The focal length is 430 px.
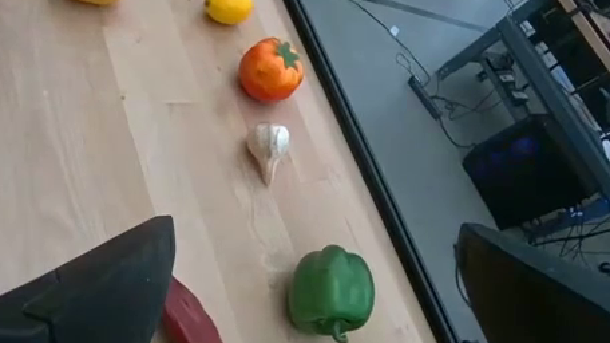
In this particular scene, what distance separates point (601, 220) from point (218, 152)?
99.87 inches

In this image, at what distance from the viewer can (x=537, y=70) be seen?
260.9 cm

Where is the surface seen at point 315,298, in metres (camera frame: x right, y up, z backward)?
(0.008, -0.115, -0.399)

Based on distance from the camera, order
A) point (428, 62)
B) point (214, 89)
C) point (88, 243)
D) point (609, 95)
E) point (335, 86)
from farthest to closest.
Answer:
point (609, 95), point (428, 62), point (335, 86), point (214, 89), point (88, 243)

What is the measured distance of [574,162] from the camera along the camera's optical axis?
2227mm

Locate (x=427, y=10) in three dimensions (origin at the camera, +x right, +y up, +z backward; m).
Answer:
(0.945, 1.253, -3.374)

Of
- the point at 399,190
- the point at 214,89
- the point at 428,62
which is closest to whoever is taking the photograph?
the point at 214,89

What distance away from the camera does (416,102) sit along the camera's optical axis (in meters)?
2.605

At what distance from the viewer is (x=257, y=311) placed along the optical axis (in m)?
0.417

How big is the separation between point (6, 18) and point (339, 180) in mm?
408

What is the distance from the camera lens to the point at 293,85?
0.526m

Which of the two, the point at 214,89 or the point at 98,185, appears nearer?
the point at 98,185

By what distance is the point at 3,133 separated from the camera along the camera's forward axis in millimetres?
349

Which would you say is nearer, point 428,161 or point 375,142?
point 375,142

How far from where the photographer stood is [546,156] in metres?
2.285

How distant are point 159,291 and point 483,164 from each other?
8.632 ft

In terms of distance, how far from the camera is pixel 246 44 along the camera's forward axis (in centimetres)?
58.6

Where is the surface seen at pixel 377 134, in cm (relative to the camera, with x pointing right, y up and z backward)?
(36.5, 18.7, -220.9)

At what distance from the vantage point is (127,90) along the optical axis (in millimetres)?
441

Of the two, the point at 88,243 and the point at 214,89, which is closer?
the point at 88,243

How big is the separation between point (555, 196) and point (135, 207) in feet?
7.798

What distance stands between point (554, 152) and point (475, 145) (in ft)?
1.782

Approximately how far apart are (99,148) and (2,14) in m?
0.164
